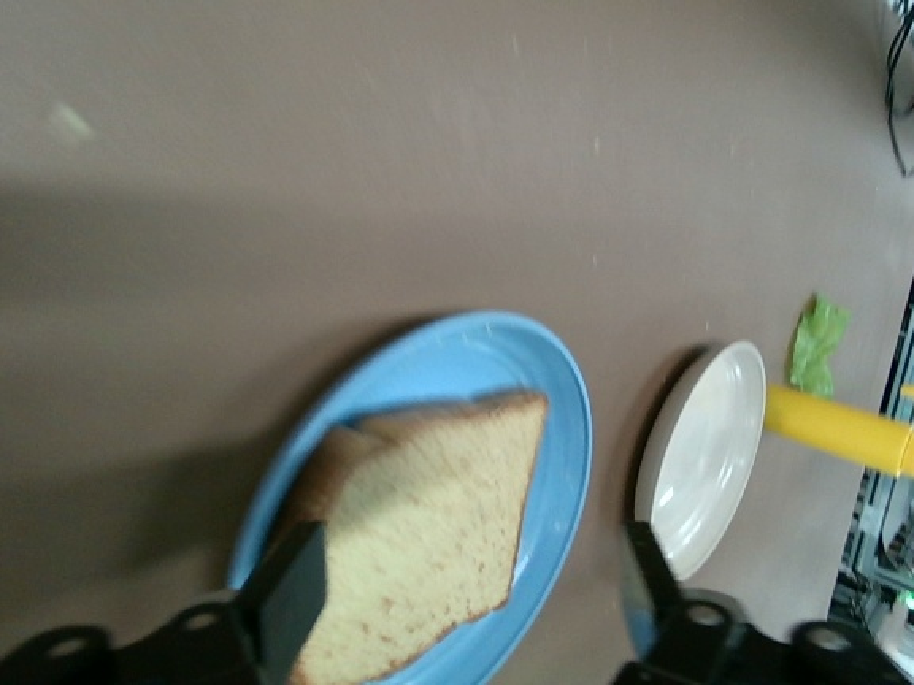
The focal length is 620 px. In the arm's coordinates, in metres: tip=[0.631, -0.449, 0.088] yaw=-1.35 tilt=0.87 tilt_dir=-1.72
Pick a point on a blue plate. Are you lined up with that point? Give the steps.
Blue plate: at (470, 355)
Going straight down, the gripper lands at: (314, 438)
Gap right in the picture ≈ 0.086 m
Gap up in the picture ≈ -0.002 m
Picture right, in the arm's axes = (cos(yaw), sin(yaw)) = (cos(-1.35), sin(-1.35)) = (0.219, -0.976)
Picture up, in the arm's axes = (-sin(yaw), cos(yaw)) = (0.976, 0.219)
Move = gap right × picture right + gap up × picture up = 0.086 × (0.219, -0.976) + (-0.002) × (0.976, 0.219) = (0.017, -0.084) m
Target = tip + move = (0.631, -0.449) + (0.017, -0.084) = (0.648, -0.533) m
Distance to move = √(0.017² + (-0.084)²) = 0.086 m
Lined up (within 0.02 m)? 0.086 ≥ 0.02, so no
